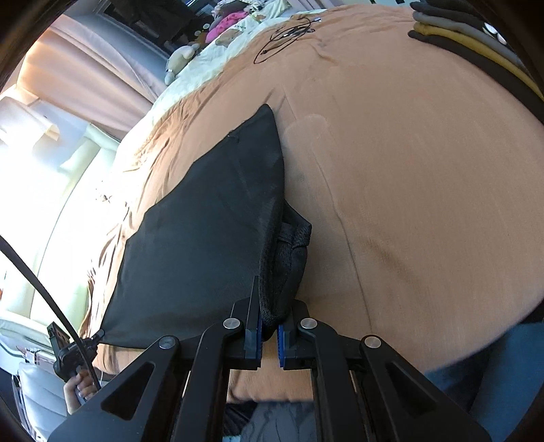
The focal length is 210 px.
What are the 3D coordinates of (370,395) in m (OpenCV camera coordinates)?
(0.033, 0.056, 0.047)

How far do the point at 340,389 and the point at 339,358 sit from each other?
14mm

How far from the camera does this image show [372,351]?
60mm

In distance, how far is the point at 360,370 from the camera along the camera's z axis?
0.196ft

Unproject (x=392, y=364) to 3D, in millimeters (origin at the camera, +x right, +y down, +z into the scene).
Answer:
(42, 47, 51)

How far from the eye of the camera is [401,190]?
13.5 cm

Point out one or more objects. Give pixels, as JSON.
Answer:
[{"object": "orange bedspread", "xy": [425, 170]}, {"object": "black cable", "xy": [286, 37]}]

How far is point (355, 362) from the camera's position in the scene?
0.062 metres

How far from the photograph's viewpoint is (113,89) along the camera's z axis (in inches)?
39.64

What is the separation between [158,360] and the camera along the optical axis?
55 mm

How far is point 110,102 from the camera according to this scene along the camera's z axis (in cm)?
107.3

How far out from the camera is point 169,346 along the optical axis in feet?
0.208
